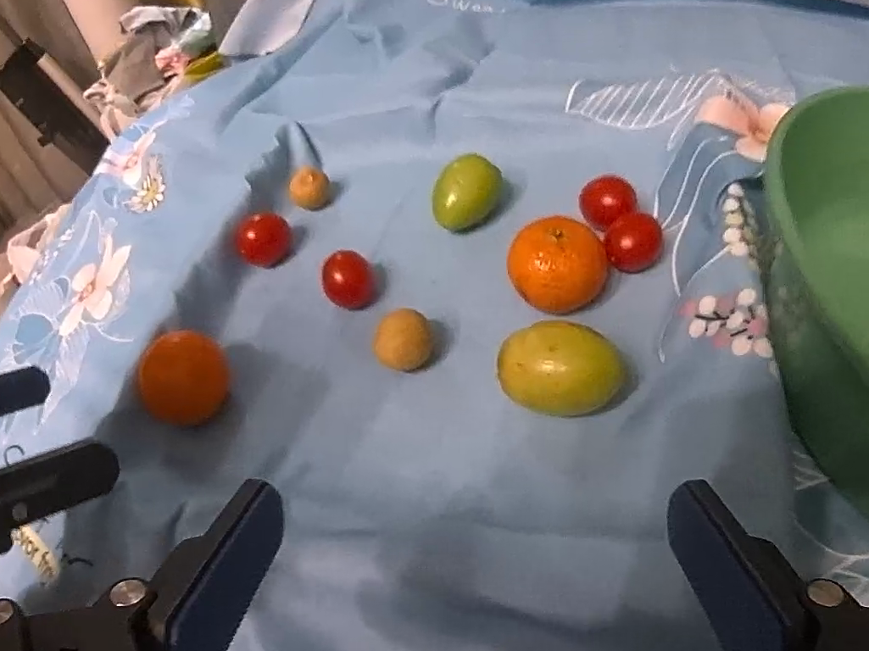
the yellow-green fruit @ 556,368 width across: 1.8 in
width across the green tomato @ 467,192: 1.3 in
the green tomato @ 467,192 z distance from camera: 10.1 in
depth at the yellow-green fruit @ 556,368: 7.0 in
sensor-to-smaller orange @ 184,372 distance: 8.3 in
